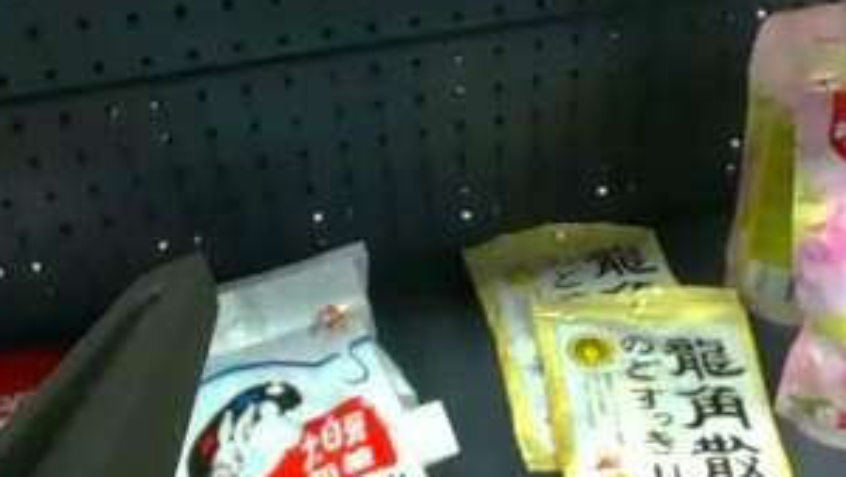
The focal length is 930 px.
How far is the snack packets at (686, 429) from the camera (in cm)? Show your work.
Physical size ≈ 12.2 cm
Opposite edges: (560, 444), (773, 420)
Size in pixels = √((773 − 560)² + (444 − 420)²) = 214 px
Distance from the camera = focal length × physical size ÷ size in pixels = 930 × 12.2 ÷ 214 = 53.0 cm
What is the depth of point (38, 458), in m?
0.091
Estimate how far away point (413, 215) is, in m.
0.608
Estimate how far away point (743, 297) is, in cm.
59.0
